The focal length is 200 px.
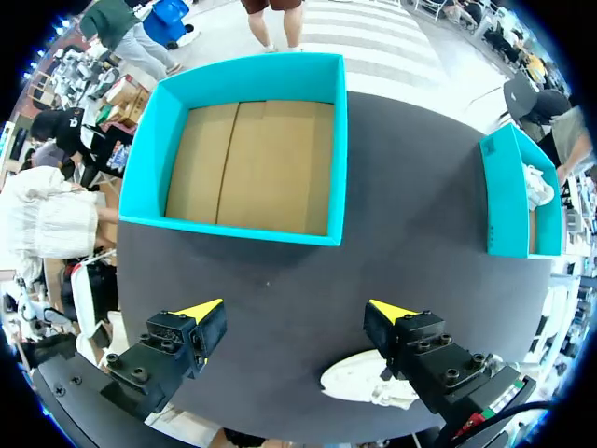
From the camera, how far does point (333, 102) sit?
343mm

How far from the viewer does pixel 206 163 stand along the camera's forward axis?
0.371 m

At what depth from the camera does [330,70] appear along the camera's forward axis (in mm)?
252

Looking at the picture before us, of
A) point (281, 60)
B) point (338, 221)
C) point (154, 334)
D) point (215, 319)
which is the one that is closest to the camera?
point (154, 334)

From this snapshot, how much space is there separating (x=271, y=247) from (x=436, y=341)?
31.8cm

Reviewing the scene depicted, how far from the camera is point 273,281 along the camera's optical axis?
0.356 m

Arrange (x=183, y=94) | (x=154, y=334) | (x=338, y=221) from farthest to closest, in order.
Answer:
(x=183, y=94)
(x=338, y=221)
(x=154, y=334)

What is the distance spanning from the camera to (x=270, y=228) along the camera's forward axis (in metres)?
0.353

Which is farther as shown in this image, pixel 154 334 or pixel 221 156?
pixel 221 156

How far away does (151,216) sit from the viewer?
335 millimetres

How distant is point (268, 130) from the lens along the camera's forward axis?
0.360m

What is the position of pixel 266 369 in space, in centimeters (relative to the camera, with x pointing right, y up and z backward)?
(-6.7, -31.0, -35.2)

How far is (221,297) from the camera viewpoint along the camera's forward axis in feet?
1.198

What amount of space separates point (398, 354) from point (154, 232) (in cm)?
50.6

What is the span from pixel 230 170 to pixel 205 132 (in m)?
0.127

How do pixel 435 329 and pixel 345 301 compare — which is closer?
pixel 435 329

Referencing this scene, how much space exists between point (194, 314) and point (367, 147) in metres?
0.382

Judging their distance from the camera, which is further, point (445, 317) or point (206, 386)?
point (206, 386)

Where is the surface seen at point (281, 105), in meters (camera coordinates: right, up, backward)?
(-0.033, 0.261, -0.358)

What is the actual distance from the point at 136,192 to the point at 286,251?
0.319 metres

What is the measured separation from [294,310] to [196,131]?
1.462 feet

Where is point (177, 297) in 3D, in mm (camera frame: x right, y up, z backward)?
(-275, -158, -376)

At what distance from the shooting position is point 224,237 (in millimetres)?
367
